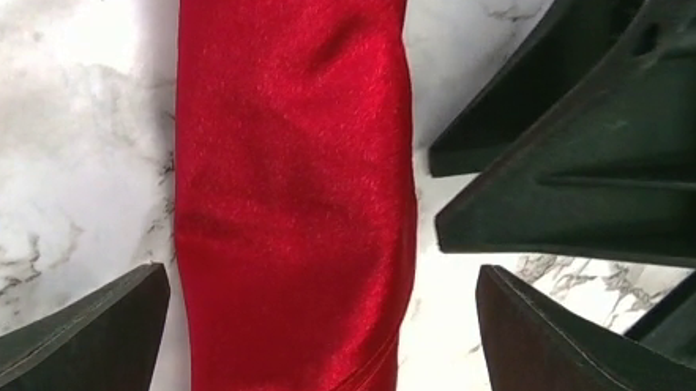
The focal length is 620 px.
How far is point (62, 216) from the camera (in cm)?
17.5
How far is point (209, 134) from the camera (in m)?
0.17
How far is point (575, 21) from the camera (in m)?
0.21
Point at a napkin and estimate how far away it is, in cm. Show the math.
Location: (295, 164)
Edge pixels: (175, 164), (412, 164)
Size in pixels = 412 − 175 = 237 px
Physical size ≈ 7.1 cm
Depth = focal length × physical size ÷ size in pixels = 620 × 7.1 ÷ 237 = 18.6 cm
